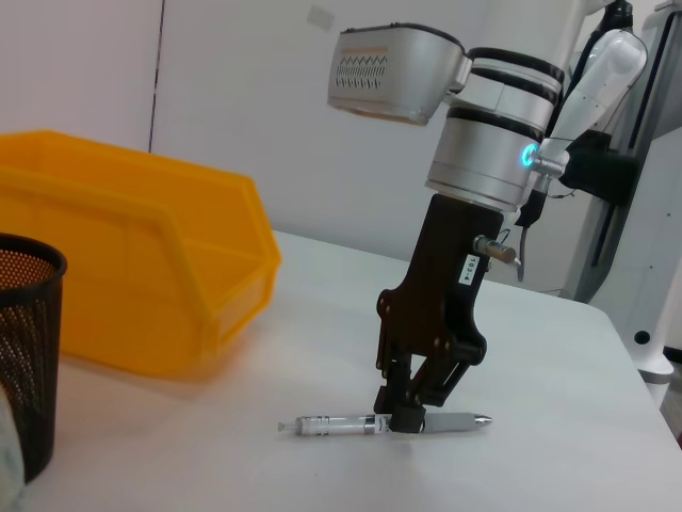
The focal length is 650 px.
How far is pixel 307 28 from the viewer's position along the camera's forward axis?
0.784 m

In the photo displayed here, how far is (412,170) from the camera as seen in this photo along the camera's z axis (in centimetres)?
80.2

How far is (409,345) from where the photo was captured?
0.378m

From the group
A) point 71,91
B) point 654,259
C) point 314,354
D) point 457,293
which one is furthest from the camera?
point 654,259

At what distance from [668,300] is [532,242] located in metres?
0.608

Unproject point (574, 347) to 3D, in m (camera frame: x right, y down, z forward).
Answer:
(0.229, 0.084, 0.622)

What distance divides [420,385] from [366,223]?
18.34 inches

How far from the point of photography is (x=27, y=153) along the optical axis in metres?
0.509

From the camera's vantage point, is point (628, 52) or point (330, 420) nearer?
point (330, 420)

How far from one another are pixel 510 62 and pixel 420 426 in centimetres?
22.2

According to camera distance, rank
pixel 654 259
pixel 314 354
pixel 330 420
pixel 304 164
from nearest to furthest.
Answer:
pixel 330 420 → pixel 314 354 → pixel 304 164 → pixel 654 259

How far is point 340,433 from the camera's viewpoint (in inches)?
15.94

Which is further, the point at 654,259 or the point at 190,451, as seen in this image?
the point at 654,259

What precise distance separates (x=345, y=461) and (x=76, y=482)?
145mm

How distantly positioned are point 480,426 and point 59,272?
28.2 cm

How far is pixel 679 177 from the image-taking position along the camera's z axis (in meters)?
1.907

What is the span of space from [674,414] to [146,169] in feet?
7.843

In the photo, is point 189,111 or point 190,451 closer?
point 190,451

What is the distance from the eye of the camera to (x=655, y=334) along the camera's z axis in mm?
2031

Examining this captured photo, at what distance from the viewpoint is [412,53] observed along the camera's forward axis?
0.317 metres

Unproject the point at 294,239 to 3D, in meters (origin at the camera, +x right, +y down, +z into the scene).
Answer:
(-0.048, -0.024, 0.797)

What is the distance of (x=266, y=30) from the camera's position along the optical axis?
79.4cm

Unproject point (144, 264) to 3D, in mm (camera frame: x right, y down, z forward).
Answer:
(-114, 3, 393)
